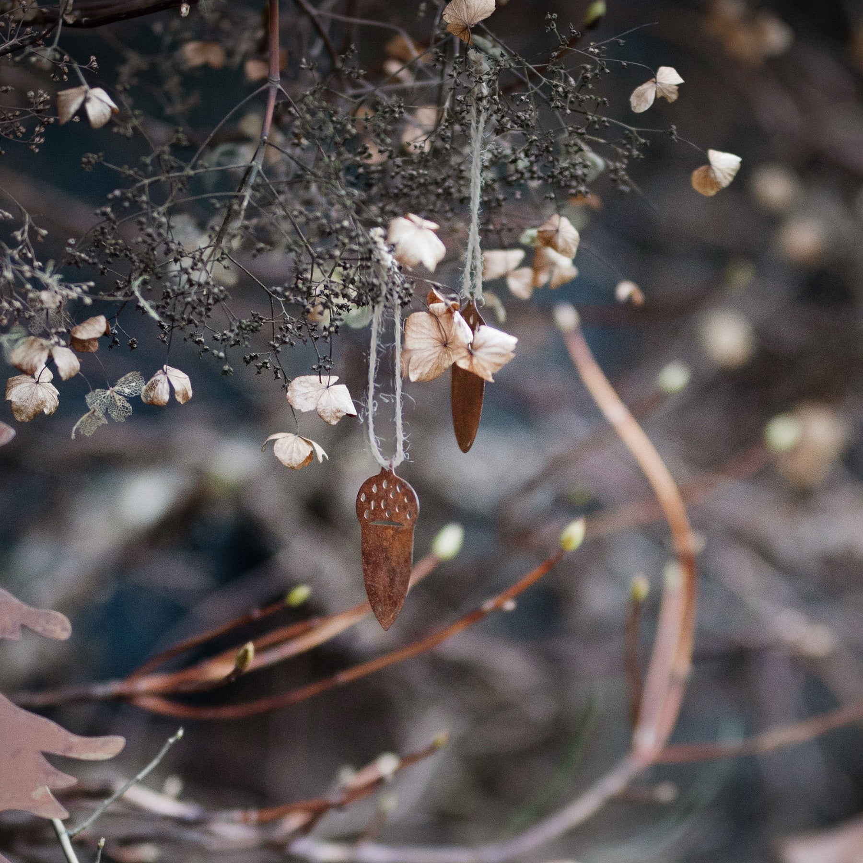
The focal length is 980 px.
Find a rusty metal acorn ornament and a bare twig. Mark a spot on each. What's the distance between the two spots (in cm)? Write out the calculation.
Rusty metal acorn ornament: at (388, 487), depth: about 31.6 cm
Bare twig: at (127, 785), depth: about 32.4 cm
Difference across the image: about 13.1 cm
Depth difference = 32.4 - 31.6 = 0.8 cm
Straight-line distance = sqrt(difference across the image^2 + depth difference^2) = sqrt(13.1^2 + 0.8^2) = 13.1 cm
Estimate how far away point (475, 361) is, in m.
0.301
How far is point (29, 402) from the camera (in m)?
0.301
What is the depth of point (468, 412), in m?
0.321
